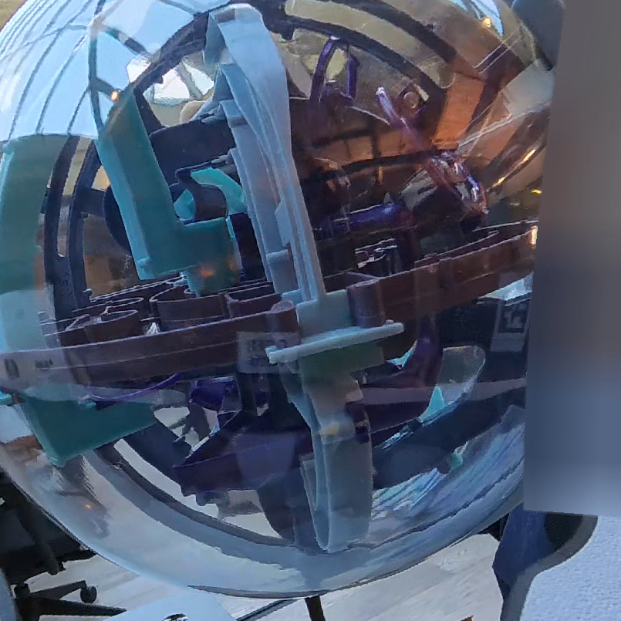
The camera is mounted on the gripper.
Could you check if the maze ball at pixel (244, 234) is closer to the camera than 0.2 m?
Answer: yes
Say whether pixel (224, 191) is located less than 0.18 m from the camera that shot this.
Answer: yes
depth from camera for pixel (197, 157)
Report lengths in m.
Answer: 0.109 m or so.
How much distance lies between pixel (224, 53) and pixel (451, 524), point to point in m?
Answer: Somewhere around 0.093 m.
